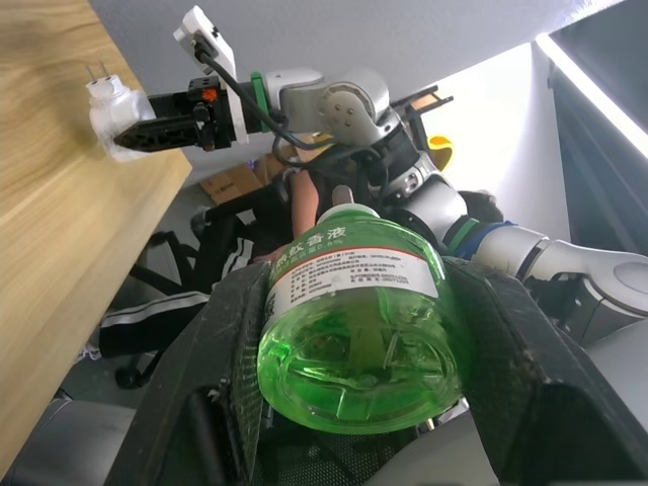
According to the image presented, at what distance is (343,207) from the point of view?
11.4 centimetres

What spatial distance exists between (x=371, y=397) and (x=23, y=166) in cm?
33.9

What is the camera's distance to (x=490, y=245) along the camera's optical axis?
33.9 centimetres

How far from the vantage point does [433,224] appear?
373mm

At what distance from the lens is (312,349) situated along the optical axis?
0.077m

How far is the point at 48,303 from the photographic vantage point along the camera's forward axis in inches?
11.07

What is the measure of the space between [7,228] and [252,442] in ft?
0.962

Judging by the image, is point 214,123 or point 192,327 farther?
point 214,123

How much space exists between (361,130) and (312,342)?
12.00 inches

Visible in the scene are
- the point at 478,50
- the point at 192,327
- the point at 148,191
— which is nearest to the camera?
the point at 192,327

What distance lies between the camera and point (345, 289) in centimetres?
6.9

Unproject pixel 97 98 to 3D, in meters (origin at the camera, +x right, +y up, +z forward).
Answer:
(-0.200, 0.125, 0.341)

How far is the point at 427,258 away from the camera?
0.082 meters

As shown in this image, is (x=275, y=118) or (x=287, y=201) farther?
(x=287, y=201)

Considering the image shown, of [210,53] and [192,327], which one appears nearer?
[192,327]

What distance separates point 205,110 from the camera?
1.156 feet

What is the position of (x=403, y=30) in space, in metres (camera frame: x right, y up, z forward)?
(0.149, 0.417, 0.778)

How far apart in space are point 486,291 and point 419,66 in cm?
90.8

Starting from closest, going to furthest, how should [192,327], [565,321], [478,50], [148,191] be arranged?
[192,327], [565,321], [148,191], [478,50]

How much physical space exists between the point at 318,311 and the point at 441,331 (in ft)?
0.076

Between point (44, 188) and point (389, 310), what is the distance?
1.121 ft

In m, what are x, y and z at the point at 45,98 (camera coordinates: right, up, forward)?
(-0.250, 0.128, 0.347)

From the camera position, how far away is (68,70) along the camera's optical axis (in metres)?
0.387
